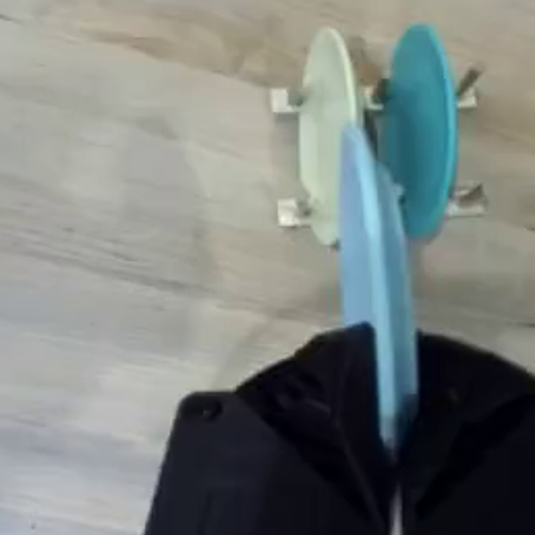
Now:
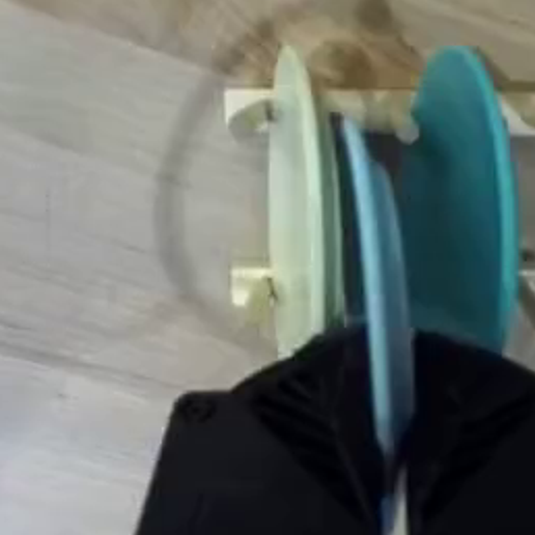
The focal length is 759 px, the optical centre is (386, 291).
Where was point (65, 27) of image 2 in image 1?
[172, 66]
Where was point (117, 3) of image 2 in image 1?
[203, 50]
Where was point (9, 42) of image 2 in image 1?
[137, 75]
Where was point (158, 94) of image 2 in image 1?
[228, 102]
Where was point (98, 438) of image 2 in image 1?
[185, 340]
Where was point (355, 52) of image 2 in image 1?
hidden
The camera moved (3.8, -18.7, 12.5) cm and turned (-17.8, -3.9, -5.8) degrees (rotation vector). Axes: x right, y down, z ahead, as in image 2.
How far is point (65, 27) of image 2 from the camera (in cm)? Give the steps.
In image 1: (172, 66)
Lens distortion: small
Without the rotation = (172, 66) rotated by (17.8, 3.9, 5.8) degrees = (237, -242)
Disparity in y = -242 − 27 = -269 px
Pixels from centre = -242 − 291 = -533 px
Depth = (focal length × move down − pixels from centre × move ahead) ÷ disparity = (759 × (-18.7) − (-533) × 12.5) ÷ (-269) = (-14193.3 − (-6662.5)) ÷ (-269) = -7530.8 ÷ (-269) = 28.0 cm
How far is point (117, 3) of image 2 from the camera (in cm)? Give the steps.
In image 1: (203, 50)
Lens distortion: small
Without the rotation = (203, 50) rotated by (17.8, 3.9, 5.8) degrees = (273, -261)
Disparity in y = -261 − 3 = -264 px
Pixels from centre = -261 − 291 = -552 px
Depth = (focal length × move down − pixels from centre × move ahead) ÷ disparity = (759 × (-18.7) − (-552) × 12.5) ÷ (-264) = (-14193.3 − (-6900)) ÷ (-264) = -7293.3 ÷ (-264) = 27.6 cm
